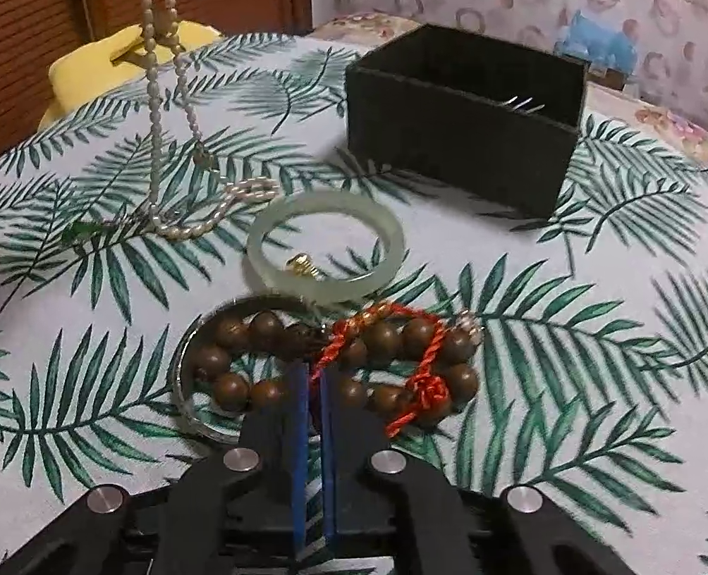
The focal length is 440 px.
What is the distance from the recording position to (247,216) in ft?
0.712

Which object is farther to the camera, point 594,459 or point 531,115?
point 531,115

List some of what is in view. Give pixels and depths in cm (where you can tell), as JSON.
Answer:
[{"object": "pearl necklace", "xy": [154, 93]}, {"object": "red cord bracelet", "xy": [422, 378]}, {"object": "table", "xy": [599, 356], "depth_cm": 16.2}]

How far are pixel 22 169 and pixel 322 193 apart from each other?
9.85 inches

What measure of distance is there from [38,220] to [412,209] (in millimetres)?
227

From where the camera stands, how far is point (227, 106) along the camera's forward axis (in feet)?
1.006

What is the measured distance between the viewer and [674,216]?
0.741ft

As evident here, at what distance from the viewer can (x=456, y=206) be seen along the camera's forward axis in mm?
224

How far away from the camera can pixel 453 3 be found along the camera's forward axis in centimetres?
175.1

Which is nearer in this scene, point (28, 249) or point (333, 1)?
point (28, 249)

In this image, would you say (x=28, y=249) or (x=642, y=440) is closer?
(x=642, y=440)

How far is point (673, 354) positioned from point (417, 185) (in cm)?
16.2

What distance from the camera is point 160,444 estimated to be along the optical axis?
13.5 centimetres

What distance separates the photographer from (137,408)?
0.144 meters

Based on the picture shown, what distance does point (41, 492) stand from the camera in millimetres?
115

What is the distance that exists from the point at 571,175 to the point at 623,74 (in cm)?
180.1

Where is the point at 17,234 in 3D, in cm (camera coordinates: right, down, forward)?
(-20.8, -3.1, 20.9)

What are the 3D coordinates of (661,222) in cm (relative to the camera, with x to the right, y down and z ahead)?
(19.6, -3.8, 22.1)
